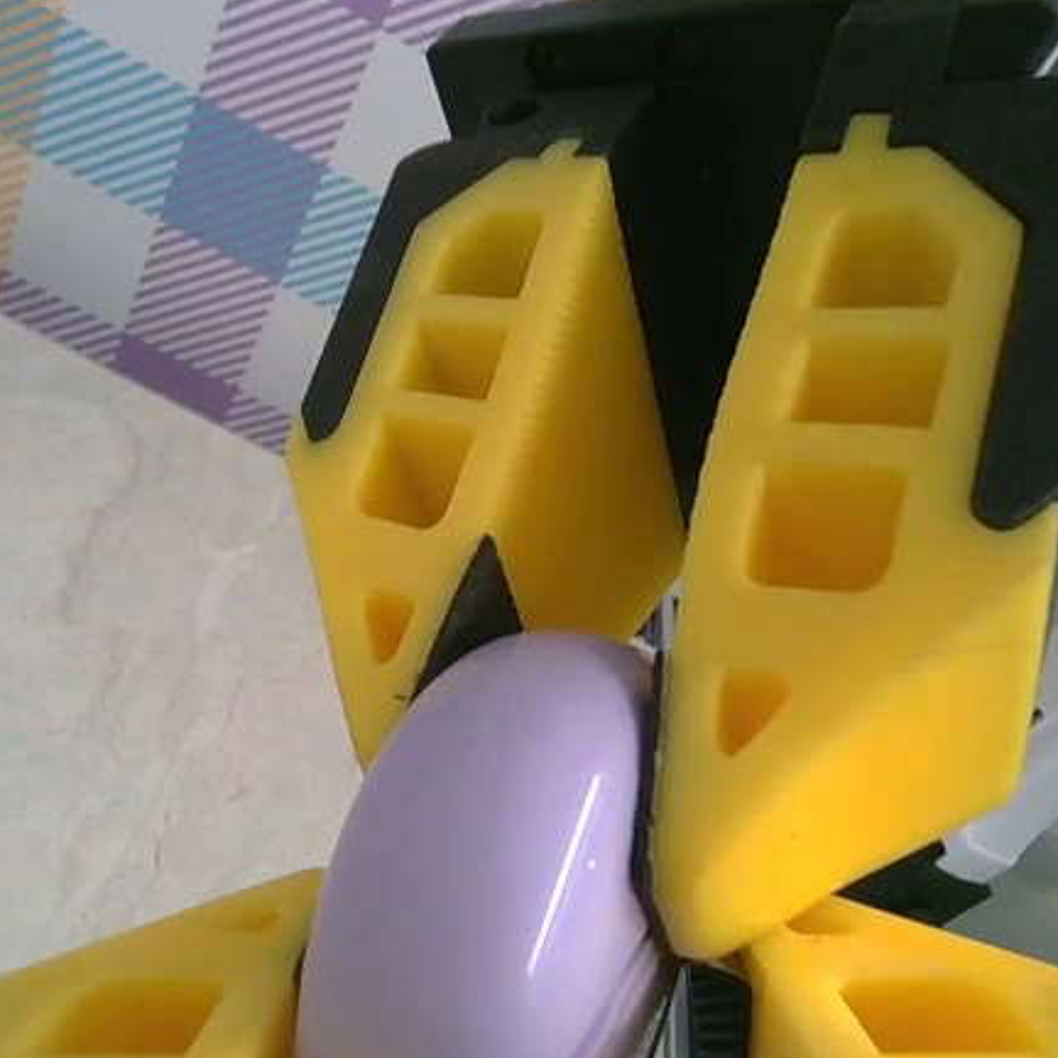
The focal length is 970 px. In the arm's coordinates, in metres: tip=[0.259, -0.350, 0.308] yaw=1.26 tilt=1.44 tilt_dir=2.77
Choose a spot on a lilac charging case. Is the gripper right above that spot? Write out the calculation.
Lilac charging case: at (478, 997)
Where the gripper would land: (530, 923)
Gap right in the picture ≈ -0.015 m
Gap up in the picture ≈ -0.024 m
Picture right, in the arm's axes = (cos(yaw), sin(yaw)) = (cos(1.26), sin(1.26)) = (0.306, 0.952)
Picture up, in the arm's axes = (-sin(yaw), cos(yaw)) = (-0.952, 0.306)
Move = gap right × picture right + gap up × picture up = -0.015 × (0.306, 0.952) + (-0.024) × (-0.952, 0.306) = (0.018, -0.022) m
New position = tip + move = (0.259, -0.350) + (0.018, -0.022) = (0.277, -0.372) m
Length of the move = √(0.018² + (-0.022)²) = 0.028 m
Lined up (within 0.02 m)? 0.028 ≥ 0.02, so no
